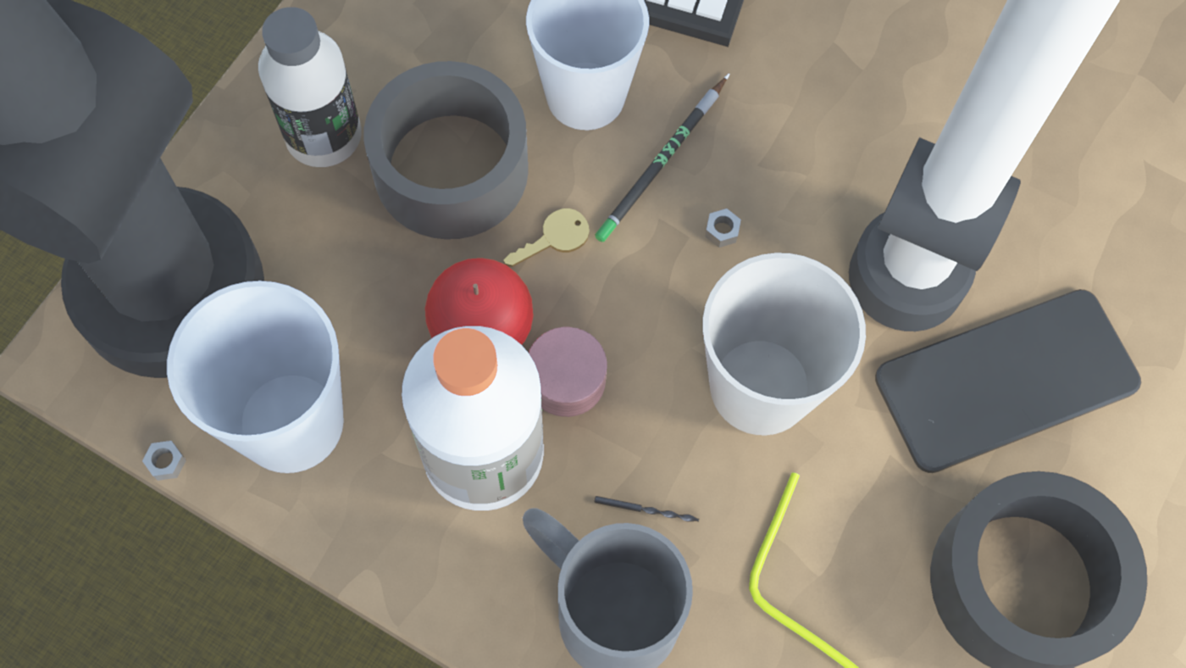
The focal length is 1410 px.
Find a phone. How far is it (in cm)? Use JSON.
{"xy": [1006, 380], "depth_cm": 82.6}
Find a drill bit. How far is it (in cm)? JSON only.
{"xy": [640, 508], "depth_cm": 79.9}
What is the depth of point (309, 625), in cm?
145.7
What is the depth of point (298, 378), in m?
0.823
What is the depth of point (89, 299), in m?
0.805
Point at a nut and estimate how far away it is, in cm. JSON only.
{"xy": [727, 219], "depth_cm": 86.3}
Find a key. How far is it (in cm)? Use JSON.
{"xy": [556, 236], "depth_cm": 85.9}
